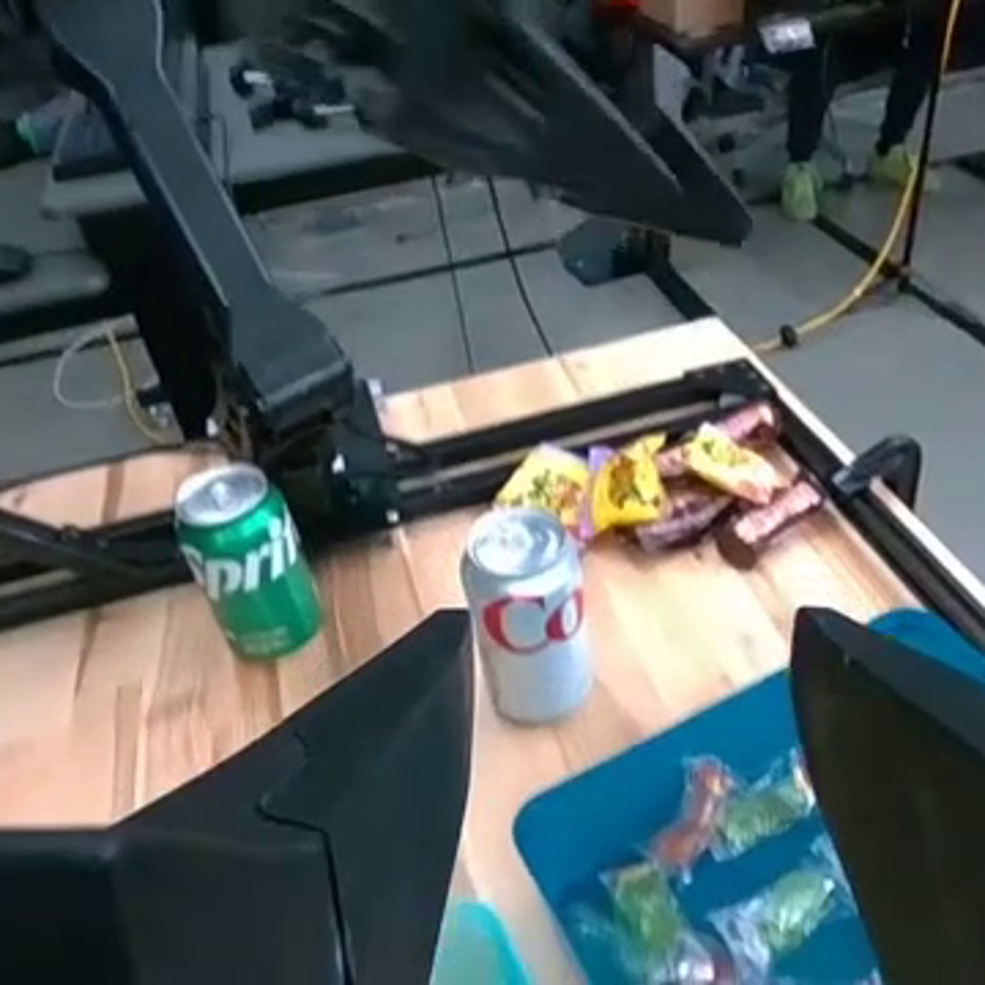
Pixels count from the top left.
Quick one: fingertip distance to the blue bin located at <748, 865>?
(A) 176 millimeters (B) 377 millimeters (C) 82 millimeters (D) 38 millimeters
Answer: (B) 377 millimeters
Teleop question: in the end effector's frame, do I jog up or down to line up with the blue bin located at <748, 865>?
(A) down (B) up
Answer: (A) down
